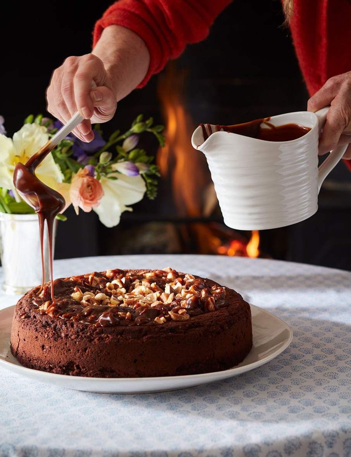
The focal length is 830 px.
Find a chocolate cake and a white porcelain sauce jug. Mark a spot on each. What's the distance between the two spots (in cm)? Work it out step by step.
Chocolate cake: pixel (131, 324), depth: about 75.7 cm
White porcelain sauce jug: pixel (267, 169), depth: about 79.9 cm
Offset across the image: about 19.3 cm
Depth offset = 79.9 - 75.7 = 4.2 cm
Total distance = sqrt(offset across the image^2 + depth offset^2) = sqrt(19.3^2 + 4.2^2) = 19.8 cm
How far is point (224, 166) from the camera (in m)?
0.81
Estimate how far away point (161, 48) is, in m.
1.18
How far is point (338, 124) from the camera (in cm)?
85.0
